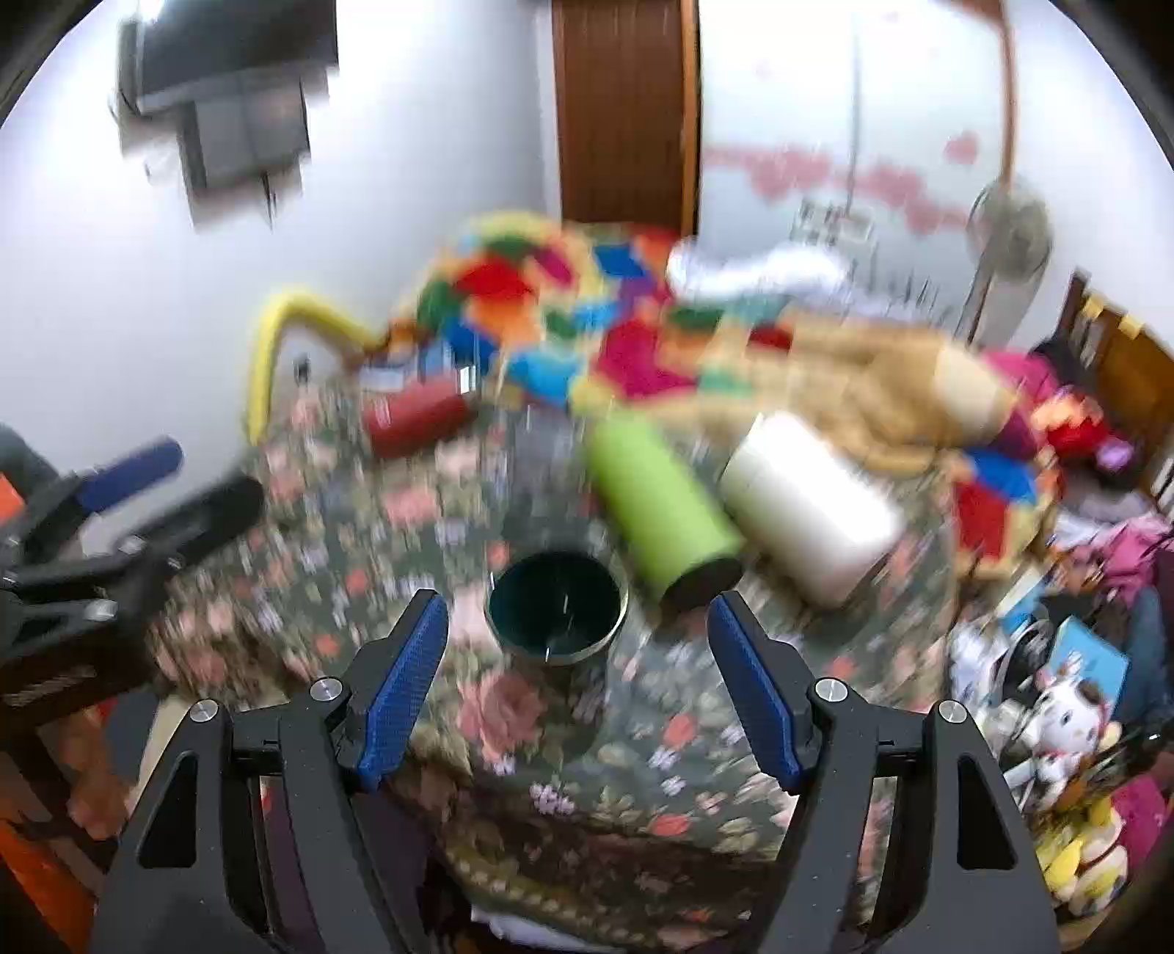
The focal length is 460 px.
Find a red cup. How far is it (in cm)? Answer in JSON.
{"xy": [413, 419], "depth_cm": 43.1}
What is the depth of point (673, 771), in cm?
22.9
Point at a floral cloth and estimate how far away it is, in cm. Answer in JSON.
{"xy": [574, 740], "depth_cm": 24.9}
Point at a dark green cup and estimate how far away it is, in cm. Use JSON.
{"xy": [556, 616], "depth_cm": 27.1}
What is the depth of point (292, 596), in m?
0.333
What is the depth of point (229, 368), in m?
1.018
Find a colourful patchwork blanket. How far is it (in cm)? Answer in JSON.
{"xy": [588, 329], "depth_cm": 84.2}
